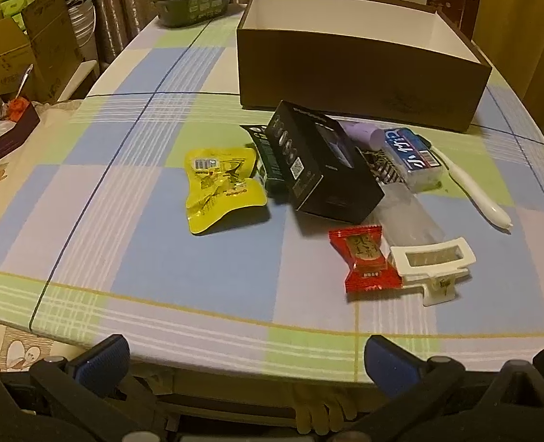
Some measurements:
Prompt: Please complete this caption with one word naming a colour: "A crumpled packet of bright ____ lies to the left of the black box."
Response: Yellow

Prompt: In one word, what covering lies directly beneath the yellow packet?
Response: Tablecloth

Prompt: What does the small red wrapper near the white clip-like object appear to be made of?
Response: It appears to be made of thin, shiny plastic film.

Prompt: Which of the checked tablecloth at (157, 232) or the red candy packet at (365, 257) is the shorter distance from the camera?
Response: red candy packet

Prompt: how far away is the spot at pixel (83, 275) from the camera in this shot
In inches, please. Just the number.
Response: 12.1

